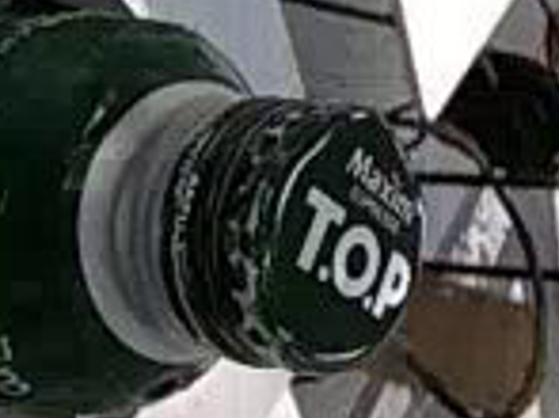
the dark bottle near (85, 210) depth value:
11.9 centimetres
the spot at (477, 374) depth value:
157.1 centimetres
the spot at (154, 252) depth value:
11.7 centimetres
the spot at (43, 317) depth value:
12.3 centimetres
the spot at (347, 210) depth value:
11.2 centimetres
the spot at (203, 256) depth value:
11.0 centimetres
